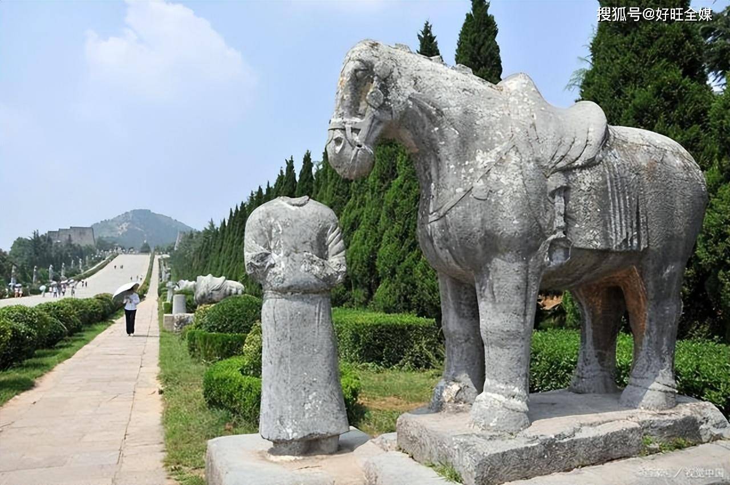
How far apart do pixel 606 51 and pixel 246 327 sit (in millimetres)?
8162

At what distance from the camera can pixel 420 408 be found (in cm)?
391

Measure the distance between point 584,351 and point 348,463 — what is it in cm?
182

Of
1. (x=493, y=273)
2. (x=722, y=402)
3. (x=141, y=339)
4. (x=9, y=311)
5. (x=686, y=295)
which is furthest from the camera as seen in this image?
(x=141, y=339)

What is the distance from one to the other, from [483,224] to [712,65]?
457 inches

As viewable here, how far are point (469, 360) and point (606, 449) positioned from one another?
88cm

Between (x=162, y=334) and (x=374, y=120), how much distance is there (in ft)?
60.7

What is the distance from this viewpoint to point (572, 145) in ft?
11.2

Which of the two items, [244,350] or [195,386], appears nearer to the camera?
[244,350]

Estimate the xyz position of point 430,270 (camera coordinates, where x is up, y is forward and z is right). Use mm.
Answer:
(-531, 11930, 1253)

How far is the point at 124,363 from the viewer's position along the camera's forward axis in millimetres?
13141

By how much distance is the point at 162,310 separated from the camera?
31359 mm

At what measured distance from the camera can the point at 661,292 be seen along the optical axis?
3.77 m

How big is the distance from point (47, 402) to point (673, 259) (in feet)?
27.9

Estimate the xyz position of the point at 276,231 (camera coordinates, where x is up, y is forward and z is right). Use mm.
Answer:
(67, 3771, -534)

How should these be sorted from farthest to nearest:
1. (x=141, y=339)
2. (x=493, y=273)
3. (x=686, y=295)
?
1. (x=141, y=339)
2. (x=686, y=295)
3. (x=493, y=273)

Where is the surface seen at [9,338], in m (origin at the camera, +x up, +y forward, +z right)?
(-1.73, 11.26, -6.44)

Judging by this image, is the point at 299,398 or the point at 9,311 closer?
the point at 299,398

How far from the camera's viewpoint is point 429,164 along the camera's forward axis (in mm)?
3477

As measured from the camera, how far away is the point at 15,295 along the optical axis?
4122cm

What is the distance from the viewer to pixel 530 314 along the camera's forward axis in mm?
3318

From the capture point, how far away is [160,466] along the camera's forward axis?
5.62m

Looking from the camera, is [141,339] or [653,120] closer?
[653,120]
